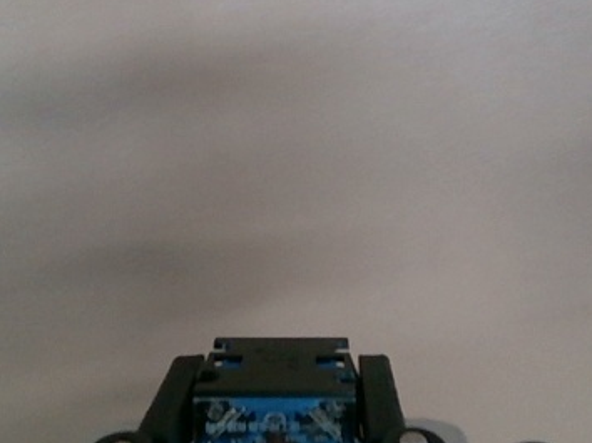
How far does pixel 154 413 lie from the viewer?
13.7 cm

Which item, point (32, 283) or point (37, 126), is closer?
point (37, 126)

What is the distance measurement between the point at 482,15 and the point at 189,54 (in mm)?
129

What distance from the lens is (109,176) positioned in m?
0.299

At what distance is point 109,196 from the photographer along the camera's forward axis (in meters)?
0.302

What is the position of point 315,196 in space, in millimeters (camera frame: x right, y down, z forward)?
(9, -12, 299)

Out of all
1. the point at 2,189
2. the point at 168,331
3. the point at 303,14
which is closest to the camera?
the point at 303,14

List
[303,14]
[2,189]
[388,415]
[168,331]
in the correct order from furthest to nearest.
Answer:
[168,331] > [2,189] > [303,14] > [388,415]

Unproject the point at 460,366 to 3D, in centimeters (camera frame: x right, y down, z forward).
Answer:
(8.2, 7.1, 32.5)

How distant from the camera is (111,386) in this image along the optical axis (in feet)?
1.095

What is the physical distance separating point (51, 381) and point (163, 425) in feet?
0.745

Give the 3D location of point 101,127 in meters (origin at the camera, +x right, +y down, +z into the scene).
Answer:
(-0.087, -0.042, 0.292)

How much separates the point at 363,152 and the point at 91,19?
133 mm

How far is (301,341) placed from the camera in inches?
6.21

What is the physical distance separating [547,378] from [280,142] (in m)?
0.178

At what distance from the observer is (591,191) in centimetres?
29.4

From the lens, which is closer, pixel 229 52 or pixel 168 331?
pixel 229 52

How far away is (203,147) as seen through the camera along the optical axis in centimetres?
29.4

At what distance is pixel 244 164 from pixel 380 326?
0.337 feet

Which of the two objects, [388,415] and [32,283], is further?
[32,283]

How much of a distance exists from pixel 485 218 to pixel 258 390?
0.636ft

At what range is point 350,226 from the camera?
0.303 metres

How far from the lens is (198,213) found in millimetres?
303
